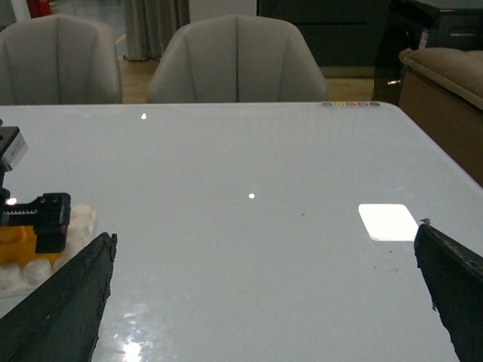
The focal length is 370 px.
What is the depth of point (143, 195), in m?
0.568
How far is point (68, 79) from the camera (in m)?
0.992
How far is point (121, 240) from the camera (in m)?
0.474
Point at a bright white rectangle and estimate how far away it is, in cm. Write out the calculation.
Location: (387, 221)
Edges: (363, 222), (415, 222)
Size in the image = 415 − 363 = 52 px
True size ≈ 7.3 cm
Distance = focal length × true size ÷ size in the image = 370 × 7.3 ÷ 52 = 51.9 cm
